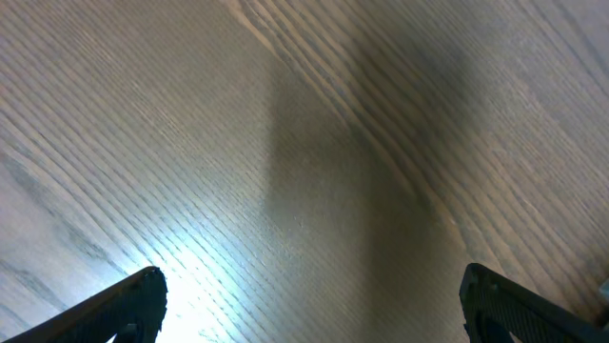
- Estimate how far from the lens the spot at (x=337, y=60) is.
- 247mm.
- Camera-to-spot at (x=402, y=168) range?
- 249mm.
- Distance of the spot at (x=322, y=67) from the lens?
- 245mm.
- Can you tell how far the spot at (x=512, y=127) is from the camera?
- 265mm.
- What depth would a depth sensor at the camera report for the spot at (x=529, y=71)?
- 271mm.
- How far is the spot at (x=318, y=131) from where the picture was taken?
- 242mm.
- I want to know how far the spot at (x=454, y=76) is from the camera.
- 260mm.
